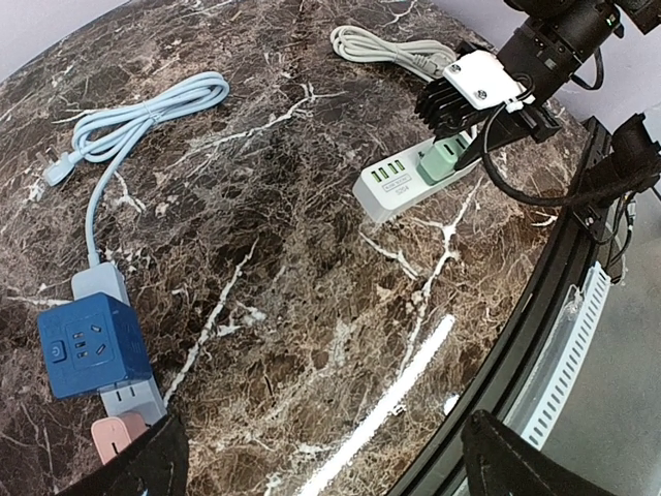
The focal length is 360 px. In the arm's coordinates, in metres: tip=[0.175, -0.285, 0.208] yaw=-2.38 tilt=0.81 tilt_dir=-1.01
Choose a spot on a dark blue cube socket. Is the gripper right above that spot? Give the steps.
Dark blue cube socket: pixel (93, 343)
Where the gripper would land: (279, 402)
Offset right in the picture ≈ -0.126 m
Offset up in the picture ≈ 0.032 m
Picture right, in the arm's axes = (cos(yaw), sin(yaw)) = (cos(-2.38), sin(-2.38)) = (-0.724, -0.690)
Picture up, in the arm's axes = (-sin(yaw), cos(yaw)) = (0.690, -0.724)
Move = offset right × picture right + offset up × picture up = -0.126 × (-0.724, -0.690) + 0.032 × (0.690, -0.724) = (0.113, 0.064) m
New position = tip + move = (0.175, -0.285) + (0.113, 0.064) = (0.288, -0.221) m
Distance to move = √(0.113² + 0.064²) = 0.130 m
Lined up (within 0.02 m)? 0.130 ≥ 0.02, so no
